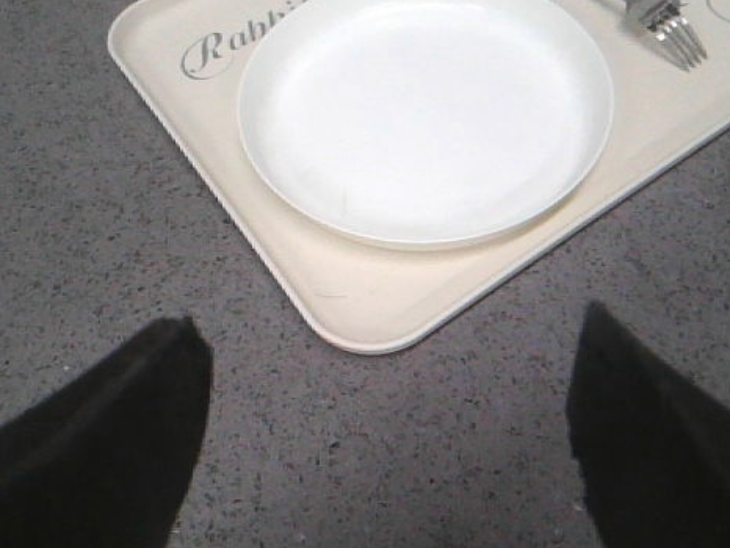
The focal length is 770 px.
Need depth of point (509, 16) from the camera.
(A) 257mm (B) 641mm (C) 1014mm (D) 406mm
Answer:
(D) 406mm
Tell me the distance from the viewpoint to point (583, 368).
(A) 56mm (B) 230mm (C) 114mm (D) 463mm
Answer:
(C) 114mm
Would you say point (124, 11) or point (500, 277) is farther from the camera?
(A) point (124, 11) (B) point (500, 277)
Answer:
(A) point (124, 11)
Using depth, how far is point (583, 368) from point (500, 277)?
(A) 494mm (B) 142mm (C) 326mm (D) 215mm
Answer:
(D) 215mm
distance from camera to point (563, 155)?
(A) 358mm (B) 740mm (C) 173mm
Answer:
(A) 358mm
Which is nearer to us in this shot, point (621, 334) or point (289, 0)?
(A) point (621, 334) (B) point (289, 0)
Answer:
(A) point (621, 334)
